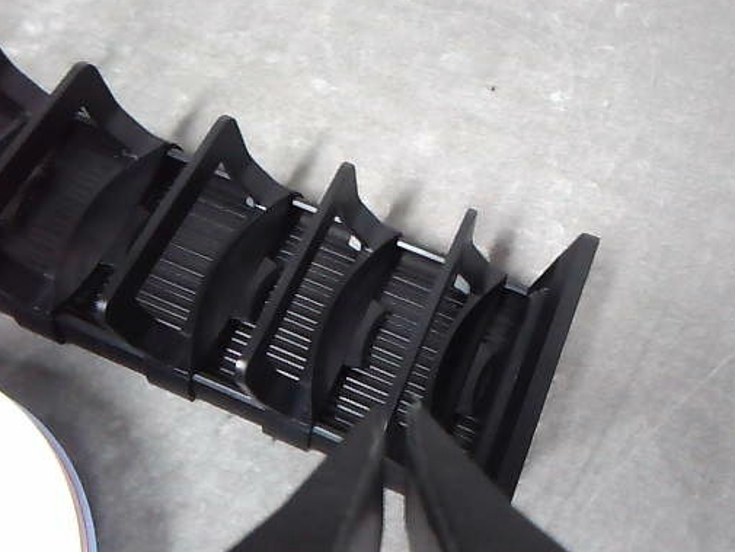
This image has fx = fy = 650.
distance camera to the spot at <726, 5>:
42.2 cm.
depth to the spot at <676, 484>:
30.3 cm.
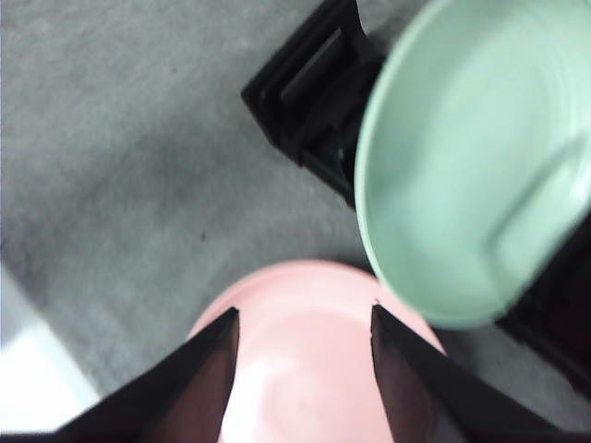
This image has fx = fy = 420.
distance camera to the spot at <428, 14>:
18.6 cm.
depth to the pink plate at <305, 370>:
31.6 cm.
